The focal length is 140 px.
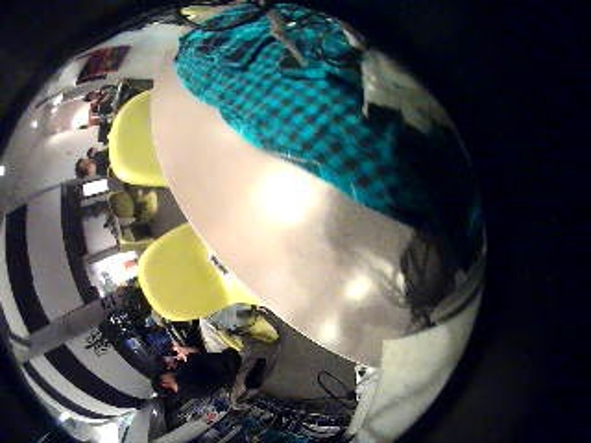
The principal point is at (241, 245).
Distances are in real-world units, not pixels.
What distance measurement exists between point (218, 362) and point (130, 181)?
126.5cm

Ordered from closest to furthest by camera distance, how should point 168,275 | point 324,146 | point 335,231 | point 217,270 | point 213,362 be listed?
1. point 324,146
2. point 335,231
3. point 168,275
4. point 217,270
5. point 213,362

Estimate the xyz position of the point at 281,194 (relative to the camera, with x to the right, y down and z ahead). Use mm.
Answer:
(31, -38, 97)

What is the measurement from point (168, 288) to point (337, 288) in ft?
2.242

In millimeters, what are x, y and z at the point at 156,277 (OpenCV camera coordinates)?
(-392, 149, 573)

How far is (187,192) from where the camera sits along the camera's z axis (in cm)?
17.3

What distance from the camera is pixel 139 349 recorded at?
8.534 feet

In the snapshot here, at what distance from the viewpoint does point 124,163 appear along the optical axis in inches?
11.05

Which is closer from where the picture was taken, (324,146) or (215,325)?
(324,146)

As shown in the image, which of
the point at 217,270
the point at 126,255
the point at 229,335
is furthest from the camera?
the point at 126,255

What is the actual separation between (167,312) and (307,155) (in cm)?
72.8

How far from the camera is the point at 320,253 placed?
9.2 centimetres

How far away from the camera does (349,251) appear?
0.256ft

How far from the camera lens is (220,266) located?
71.7 cm

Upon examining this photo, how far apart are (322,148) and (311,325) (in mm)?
147

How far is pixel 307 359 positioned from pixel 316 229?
174.3 centimetres

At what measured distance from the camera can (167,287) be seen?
59.9 cm

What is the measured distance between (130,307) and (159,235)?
7.171 ft

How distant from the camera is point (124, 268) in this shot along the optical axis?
11.874 ft

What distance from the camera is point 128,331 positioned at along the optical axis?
9.037 feet

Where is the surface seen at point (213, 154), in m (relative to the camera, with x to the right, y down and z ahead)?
(-0.028, -0.094, 0.124)

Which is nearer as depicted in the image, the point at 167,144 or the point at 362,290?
the point at 362,290

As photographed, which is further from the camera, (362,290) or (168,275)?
(168,275)
